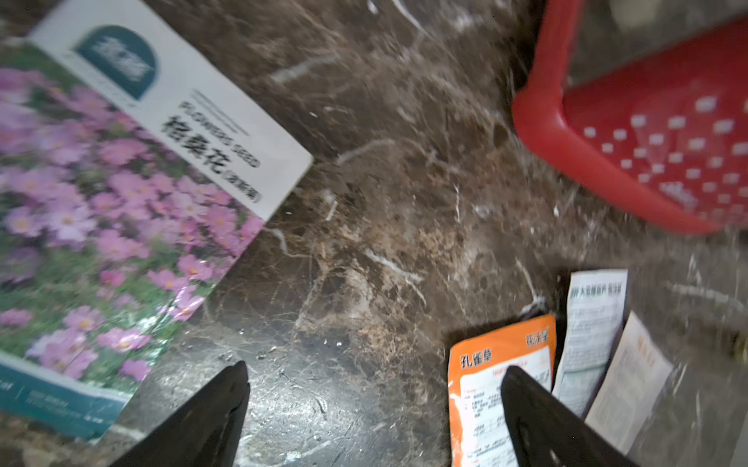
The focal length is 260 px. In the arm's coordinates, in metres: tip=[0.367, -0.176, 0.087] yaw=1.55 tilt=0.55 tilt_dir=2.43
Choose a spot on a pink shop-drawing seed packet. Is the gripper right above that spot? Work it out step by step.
Pink shop-drawing seed packet: at (149, 167)
Where the gripper would land: (328, 313)
Error right in the image ≈ -0.085 m
Error up in the image ≈ 0.077 m
Image right, in the arm's axes = (cos(yaw), sin(yaw)) = (cos(1.55), sin(1.55)) = (0.021, 1.000)
Image up, in the arm's axes = (-sin(yaw), cos(yaw)) = (-1.000, 0.021)
Move = error right * image right + error up * image up = -0.085 * (0.021, 1.000) + 0.077 * (-1.000, 0.021) = (-0.079, -0.083) m
New position = tip + move = (0.367, -0.176) + (-0.079, -0.083) = (0.288, -0.259) m
Distance to move = sqrt((-0.079)^2 + (-0.083)^2) = 0.115 m
Lined up (within 0.02 m)? 0.115 >= 0.02, so no
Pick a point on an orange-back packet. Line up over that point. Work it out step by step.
Orange-back packet: at (520, 344)
Where the gripper would land: (328, 313)
Error right in the image ≈ 0.155 m
Error up in the image ≈ -0.041 m
Image right, in the arm's axes = (cos(yaw), sin(yaw)) = (cos(1.55), sin(1.55)) = (0.021, 1.000)
Image up, in the arm's axes = (-sin(yaw), cos(yaw)) = (-1.000, 0.021)
Move = error right * image right + error up * image up = 0.155 * (0.021, 1.000) + (-0.041) * (-1.000, 0.021) = (0.044, 0.154) m
New position = tip + move = (0.367, -0.176) + (0.044, 0.154) = (0.411, -0.022) m
Distance to move = sqrt(0.044^2 + 0.154^2) = 0.160 m
Lined up before the move (within 0.02 m)? 0.160 >= 0.02, so no
